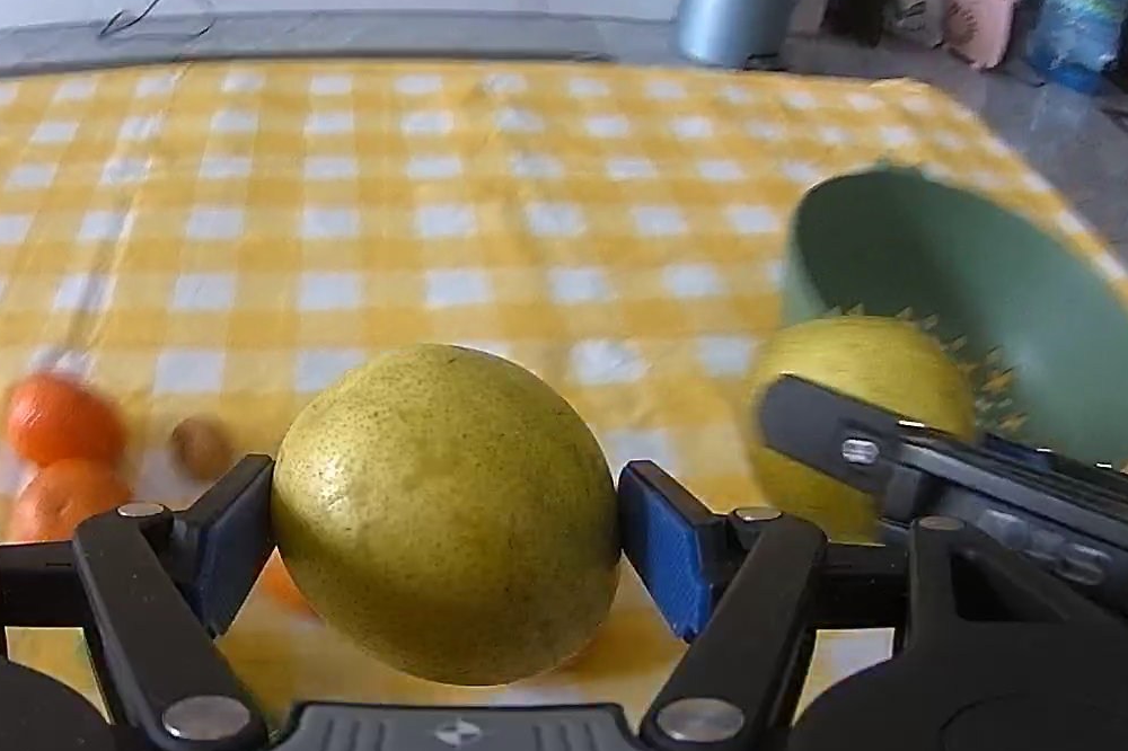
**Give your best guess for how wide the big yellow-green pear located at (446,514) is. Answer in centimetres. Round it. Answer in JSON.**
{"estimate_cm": 6}

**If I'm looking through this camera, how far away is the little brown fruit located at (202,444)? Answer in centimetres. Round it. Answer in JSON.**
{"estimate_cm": 31}

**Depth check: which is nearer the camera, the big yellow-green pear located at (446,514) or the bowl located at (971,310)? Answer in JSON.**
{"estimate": "big yellow-green pear"}

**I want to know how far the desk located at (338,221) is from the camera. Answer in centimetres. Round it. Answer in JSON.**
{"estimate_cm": 46}

